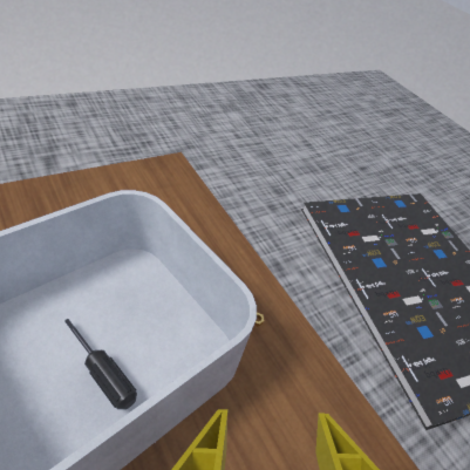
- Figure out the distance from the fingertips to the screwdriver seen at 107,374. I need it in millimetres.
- 155 mm from the fingertips.
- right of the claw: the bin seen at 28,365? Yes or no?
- no
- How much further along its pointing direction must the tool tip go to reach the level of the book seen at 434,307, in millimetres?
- The book seen at 434,307 is 225 mm ahead.
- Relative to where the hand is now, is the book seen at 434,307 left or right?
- Right, I think.
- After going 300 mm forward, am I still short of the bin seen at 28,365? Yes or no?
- no
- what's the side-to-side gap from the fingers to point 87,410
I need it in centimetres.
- It's 11.4 cm left.
